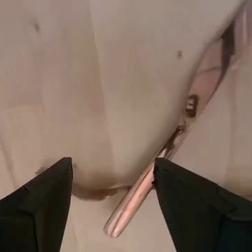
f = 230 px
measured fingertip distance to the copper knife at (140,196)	0.088 m
